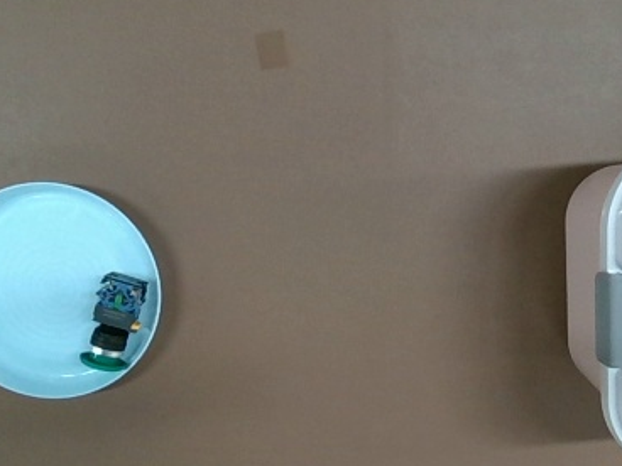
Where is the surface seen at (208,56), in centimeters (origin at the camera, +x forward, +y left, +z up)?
(55.6, 8.5, 14.6)

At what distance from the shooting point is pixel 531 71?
1.843ft

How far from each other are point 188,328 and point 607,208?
0.35 m

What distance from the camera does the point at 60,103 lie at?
1.831 feet

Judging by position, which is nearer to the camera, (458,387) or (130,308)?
(130,308)

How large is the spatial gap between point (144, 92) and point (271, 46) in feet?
0.37

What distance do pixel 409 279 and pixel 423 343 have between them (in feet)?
0.20

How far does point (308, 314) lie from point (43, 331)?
231 millimetres

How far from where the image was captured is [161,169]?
0.56 meters

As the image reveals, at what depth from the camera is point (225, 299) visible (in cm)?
57.6

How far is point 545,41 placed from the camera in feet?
1.84

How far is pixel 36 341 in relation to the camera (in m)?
0.57

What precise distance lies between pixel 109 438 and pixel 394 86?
40.0 cm

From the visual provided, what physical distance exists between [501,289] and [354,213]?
0.15 m

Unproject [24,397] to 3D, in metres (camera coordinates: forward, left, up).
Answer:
(0.581, 0.254, -0.147)

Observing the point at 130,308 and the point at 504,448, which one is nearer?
the point at 130,308

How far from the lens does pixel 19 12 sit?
0.55 meters

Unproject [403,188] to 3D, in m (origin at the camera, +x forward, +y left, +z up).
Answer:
(0.569, -0.080, 0.038)

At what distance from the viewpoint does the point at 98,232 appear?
56.6 centimetres

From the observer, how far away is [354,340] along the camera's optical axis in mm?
581
